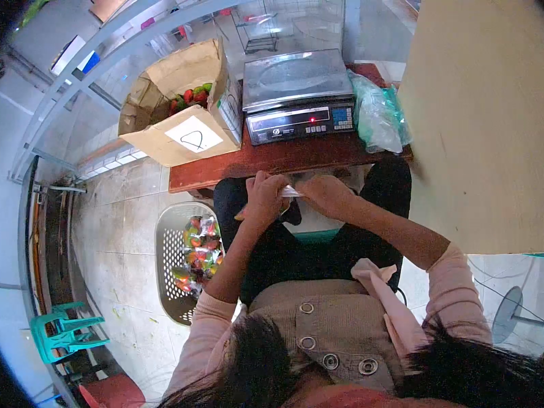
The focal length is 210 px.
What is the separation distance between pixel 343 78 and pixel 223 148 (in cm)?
44.4

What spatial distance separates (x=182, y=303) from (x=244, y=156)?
65.0 cm

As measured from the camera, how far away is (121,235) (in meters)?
1.26

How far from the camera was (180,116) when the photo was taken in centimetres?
45.1

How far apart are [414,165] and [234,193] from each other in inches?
22.34

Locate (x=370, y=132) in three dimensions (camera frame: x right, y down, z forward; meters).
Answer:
(0.300, -0.218, 0.561)

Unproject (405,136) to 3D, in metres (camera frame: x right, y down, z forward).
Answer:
(0.435, -0.220, 0.558)

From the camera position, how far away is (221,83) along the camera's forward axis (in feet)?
1.52

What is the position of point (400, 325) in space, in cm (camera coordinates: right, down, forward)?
(14.5, 14.2, 17.6)

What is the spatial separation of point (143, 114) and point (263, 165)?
0.51 meters

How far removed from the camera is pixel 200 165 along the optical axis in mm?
720

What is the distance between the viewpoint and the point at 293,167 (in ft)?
2.10

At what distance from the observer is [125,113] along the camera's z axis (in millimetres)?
527

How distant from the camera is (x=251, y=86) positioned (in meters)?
0.59

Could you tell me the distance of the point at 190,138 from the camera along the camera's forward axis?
1.794ft

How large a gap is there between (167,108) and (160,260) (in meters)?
0.62

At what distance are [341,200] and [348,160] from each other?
30.0 cm

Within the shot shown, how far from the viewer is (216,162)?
0.70 m
